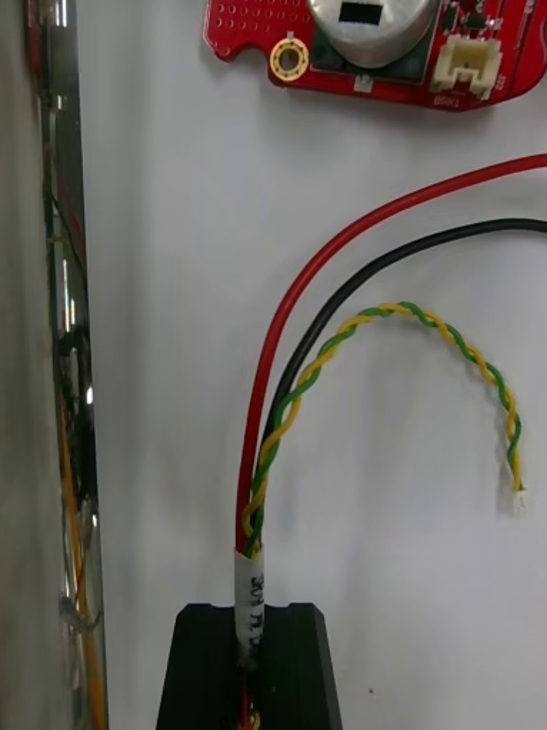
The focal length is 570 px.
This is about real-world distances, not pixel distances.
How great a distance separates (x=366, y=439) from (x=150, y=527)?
0.050 metres

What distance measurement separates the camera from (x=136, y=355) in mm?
108

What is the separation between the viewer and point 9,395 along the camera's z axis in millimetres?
95

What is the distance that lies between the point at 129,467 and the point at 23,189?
0.190 feet

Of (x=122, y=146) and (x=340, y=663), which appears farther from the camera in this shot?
(x=340, y=663)

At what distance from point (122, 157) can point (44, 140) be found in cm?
1.3

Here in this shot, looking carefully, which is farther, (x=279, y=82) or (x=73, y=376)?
(x=73, y=376)

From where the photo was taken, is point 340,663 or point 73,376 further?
point 340,663

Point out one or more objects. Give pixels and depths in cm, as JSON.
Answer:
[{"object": "white liner", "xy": [406, 635], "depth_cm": 12.6}]

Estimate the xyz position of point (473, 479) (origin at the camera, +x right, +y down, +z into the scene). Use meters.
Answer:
(0.039, 0.022, 0.113)

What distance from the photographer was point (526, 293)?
0.100 metres

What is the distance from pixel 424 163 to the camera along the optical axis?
0.094 m

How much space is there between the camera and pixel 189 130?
3.73 inches

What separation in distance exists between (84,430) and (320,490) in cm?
4.9

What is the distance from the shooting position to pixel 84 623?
12.5 centimetres

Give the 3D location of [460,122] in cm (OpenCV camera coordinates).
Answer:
(3.1, -4.0, 9.2)

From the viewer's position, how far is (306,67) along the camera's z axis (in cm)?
8.5

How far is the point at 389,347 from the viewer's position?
10.5 cm
